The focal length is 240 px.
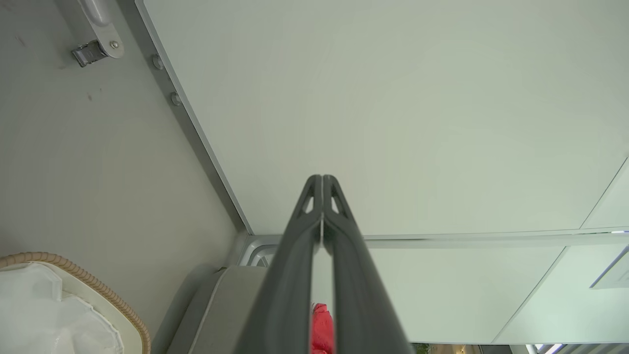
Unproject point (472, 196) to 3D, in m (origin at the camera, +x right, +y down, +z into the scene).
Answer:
(0.474, 0.084, 0.707)

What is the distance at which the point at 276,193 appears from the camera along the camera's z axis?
802 millimetres

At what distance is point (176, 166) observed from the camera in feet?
2.243

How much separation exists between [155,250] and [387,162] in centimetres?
65.8

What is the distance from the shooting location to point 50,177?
38.9 cm

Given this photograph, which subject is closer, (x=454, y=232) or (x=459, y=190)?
(x=459, y=190)

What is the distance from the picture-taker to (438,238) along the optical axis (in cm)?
84.4

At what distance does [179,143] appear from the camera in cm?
69.7

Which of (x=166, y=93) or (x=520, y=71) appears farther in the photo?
(x=166, y=93)

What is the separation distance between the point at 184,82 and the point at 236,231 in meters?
0.612

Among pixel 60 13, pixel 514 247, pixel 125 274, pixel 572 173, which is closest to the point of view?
pixel 60 13

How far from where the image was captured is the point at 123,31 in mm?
533

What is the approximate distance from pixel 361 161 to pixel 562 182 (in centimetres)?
55.9

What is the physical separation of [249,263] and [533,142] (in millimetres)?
983

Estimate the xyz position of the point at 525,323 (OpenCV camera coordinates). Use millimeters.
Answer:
(1053, 778, 1123)

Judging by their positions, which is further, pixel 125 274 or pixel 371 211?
pixel 371 211

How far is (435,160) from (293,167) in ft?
1.325

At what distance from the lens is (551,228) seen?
74.3cm

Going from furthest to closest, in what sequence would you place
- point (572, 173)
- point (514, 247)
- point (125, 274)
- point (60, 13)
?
point (514, 247), point (572, 173), point (125, 274), point (60, 13)

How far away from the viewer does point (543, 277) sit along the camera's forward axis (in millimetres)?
889

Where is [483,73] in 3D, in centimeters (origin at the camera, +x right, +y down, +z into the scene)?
(36.1, -20.4, 50.0)

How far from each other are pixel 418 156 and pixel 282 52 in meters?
0.438

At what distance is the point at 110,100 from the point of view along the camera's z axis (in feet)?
1.645
